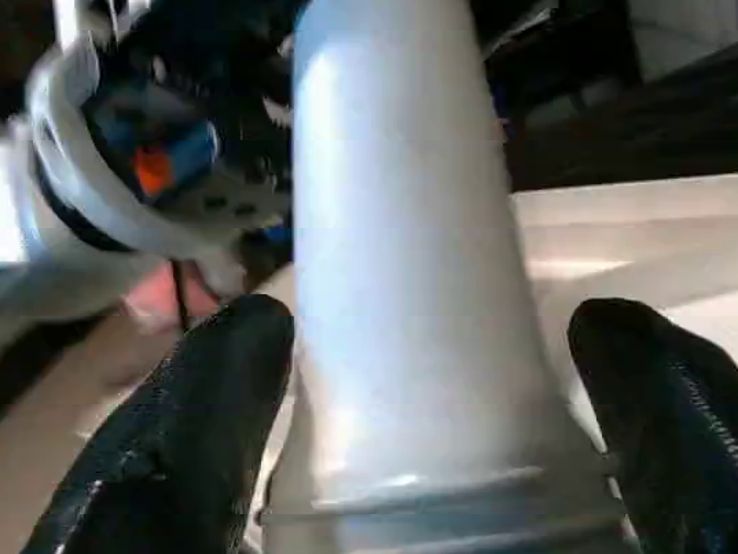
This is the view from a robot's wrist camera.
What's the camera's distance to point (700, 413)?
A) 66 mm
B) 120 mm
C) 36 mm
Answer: A) 66 mm
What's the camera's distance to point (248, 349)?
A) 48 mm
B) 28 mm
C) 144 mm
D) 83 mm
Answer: D) 83 mm
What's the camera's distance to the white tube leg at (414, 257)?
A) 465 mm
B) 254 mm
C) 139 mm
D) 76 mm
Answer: D) 76 mm
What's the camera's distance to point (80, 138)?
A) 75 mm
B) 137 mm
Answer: B) 137 mm
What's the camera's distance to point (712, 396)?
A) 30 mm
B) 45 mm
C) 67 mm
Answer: C) 67 mm
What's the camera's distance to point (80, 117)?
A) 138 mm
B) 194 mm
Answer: A) 138 mm
